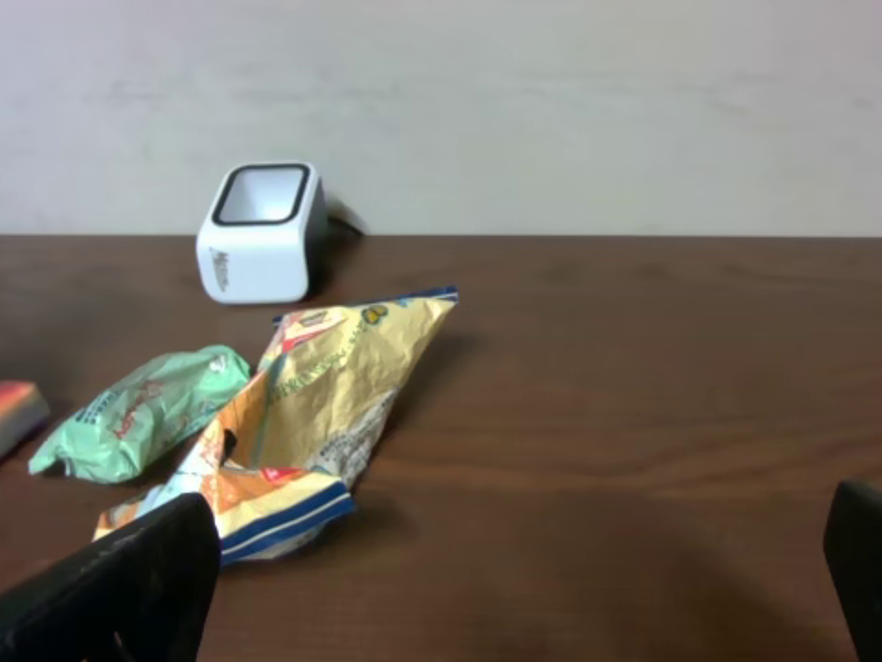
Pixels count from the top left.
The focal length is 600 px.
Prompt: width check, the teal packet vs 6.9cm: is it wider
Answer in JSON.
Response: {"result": false}

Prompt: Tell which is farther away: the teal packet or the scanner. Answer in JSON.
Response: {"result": "scanner"}

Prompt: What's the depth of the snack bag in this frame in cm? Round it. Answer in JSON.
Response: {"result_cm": 34}

